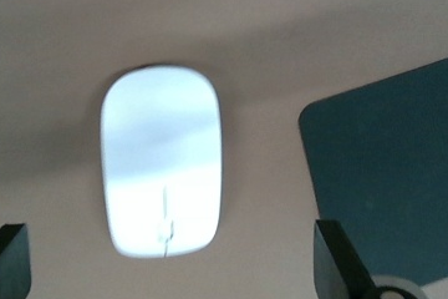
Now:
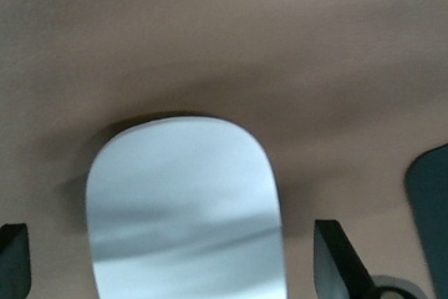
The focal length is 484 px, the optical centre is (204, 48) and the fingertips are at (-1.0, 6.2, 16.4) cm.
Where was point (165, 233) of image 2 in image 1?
[150, 135]
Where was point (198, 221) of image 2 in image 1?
[171, 129]
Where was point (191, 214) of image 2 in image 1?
[166, 126]
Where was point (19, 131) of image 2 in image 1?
[61, 70]
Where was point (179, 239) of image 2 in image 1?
[160, 139]
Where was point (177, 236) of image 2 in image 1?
[159, 137]
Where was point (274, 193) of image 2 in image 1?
[218, 119]
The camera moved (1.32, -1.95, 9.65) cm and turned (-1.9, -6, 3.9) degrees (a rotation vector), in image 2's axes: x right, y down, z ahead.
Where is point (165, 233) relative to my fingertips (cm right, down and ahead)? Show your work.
Same point in image 1: (150, 135)
Lens distortion: small
Corrected for the turn = (150, 135) rotated by (1.9, 6, -3.9) degrees = (206, 120)
Parallax in y = 120 - 233 = -113 px
Pixels from centre = 120 - 48 = 72 px
Depth = (focal length · move down - pixels from centre · move ahead) / parallax = (484 · (-1.95) - 72 · 9.65) / (-113) = (-943.8 - 694.8) / (-113) = -1638.6 / (-113) = 14.5 cm
Right of the camera = (x - centre x) · depth / focal length = (165 - 204) · 14.5 / 484 = -1.2 cm
Down from the camera = (y - centre y) · depth / focal length = (233 - 48) · 14.5 / 484 = 5.5 cm
Offset = (right, down, depth) - fingertips = (-1.2, 5.5, 14.5) - (-1.0, 6.2, 16.4) = (-0.2, -0.7, -1.9) cm
If I closed now, would that point be between the fingertips? yes
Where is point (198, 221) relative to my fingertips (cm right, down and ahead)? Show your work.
Same point in image 1: (171, 129)
Lens distortion: small
Corrected for the turn = (171, 129) rotated by (1.9, 6, -3.9) degrees = (227, 113)
Parallax in y = 113 - 221 = -108 px
Pixels from centre = 113 - 48 = 65 px
Depth = (focal length · move down - pixels from centre · move ahead) / parallax = (484 · (-1.95) - 65 · 9.65) / (-108) = (-943.8 - 627.25) / (-108) = -1571.05 / (-108) = 14.5 cm
Right of the camera = (x - centre x) · depth / focal length = (198 - 204) · 14.5 / 484 = -0.2 cm
Down from the camera = (y - centre y) · depth / focal length = (221 - 48) · 14.5 / 484 = 5.2 cm
Offset = (right, down, depth) - fingertips = (-0.2, 5.2, 14.5) - (-1.0, 6.2, 16.4) = (0.8, -1.0, -1.9) cm
If I closed now, would that point be between the fingertips? maybe
